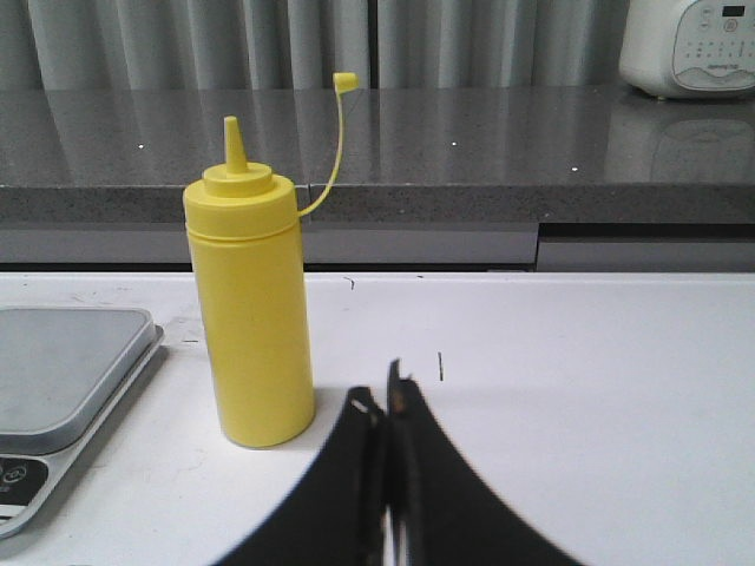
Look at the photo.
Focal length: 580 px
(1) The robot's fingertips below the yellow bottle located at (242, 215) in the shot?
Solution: yes
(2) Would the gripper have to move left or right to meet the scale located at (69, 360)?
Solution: left
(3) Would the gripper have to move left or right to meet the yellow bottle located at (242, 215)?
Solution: left
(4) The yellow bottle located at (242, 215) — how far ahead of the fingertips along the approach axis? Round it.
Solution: around 20 cm
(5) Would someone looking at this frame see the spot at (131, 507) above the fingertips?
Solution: no
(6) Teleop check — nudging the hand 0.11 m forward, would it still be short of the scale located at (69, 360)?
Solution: yes
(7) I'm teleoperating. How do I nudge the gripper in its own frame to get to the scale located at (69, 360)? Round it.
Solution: left by 21 cm / down by 13 cm / forward by 25 cm
